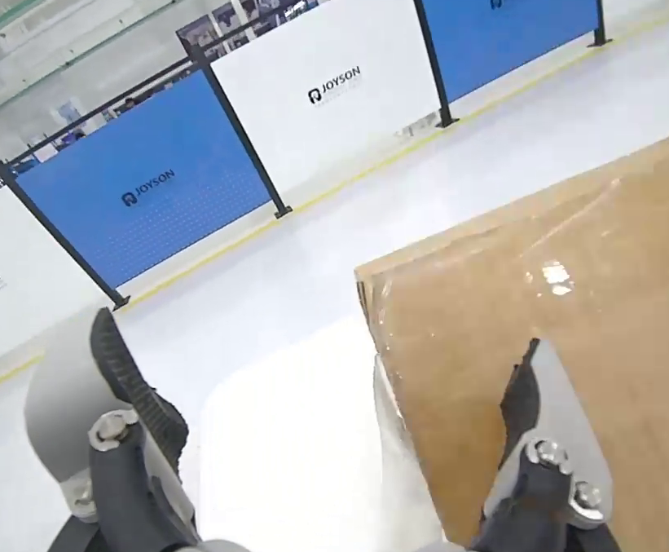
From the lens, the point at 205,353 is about 1.9 m away.
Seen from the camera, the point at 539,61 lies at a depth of 3.4 m.
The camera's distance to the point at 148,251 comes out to 2.9 m.
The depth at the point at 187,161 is 2.8 m.
